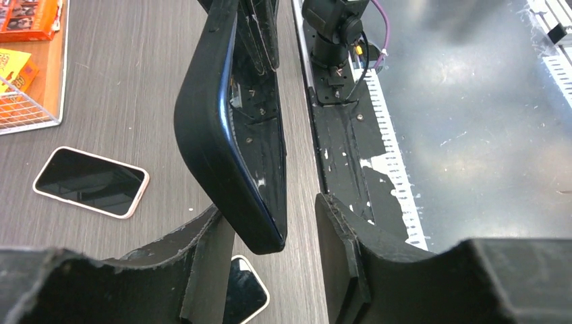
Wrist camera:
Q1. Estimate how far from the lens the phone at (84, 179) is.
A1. 0.421m

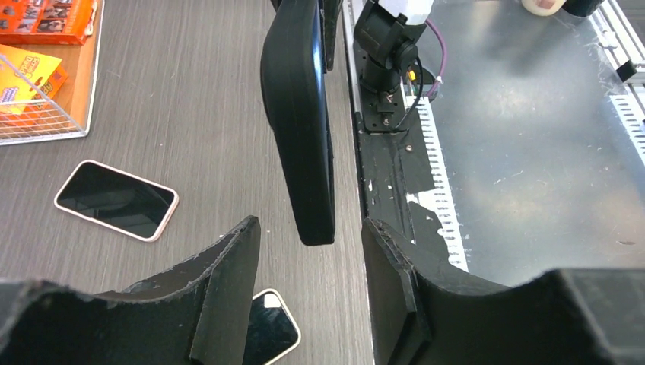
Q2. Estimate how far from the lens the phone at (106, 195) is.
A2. 0.442m

